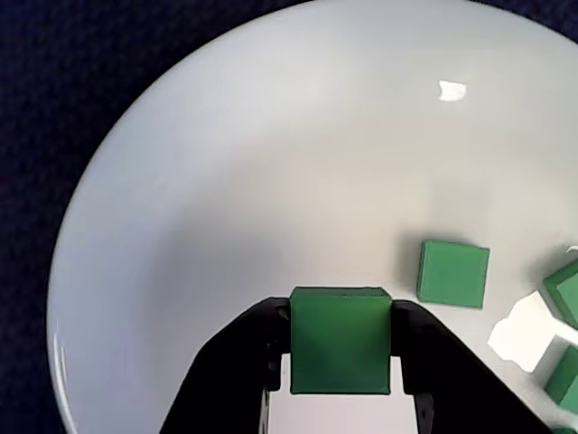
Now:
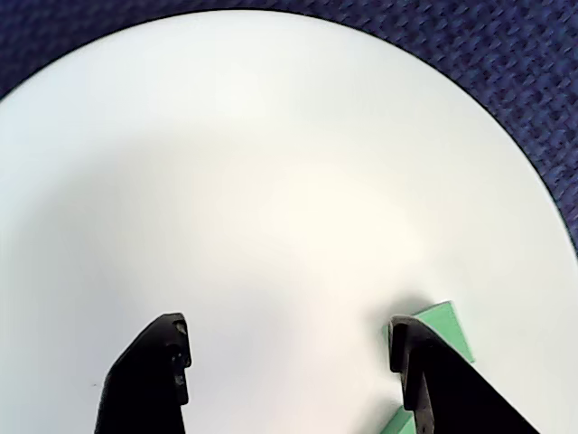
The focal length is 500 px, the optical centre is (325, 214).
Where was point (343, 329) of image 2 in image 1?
[496, 308]
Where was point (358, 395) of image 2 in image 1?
[513, 366]
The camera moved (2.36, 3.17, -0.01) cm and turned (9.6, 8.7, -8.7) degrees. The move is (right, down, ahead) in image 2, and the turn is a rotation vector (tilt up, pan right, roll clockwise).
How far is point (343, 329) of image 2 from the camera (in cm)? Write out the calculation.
In image 1: (496, 308)
Lens distortion: too large to triangulate
Estimated depth ≈ 17.7 cm
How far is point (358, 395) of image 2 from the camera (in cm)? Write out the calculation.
In image 1: (513, 366)
Lens distortion: too large to triangulate
Estimated depth ≈ 17.1 cm
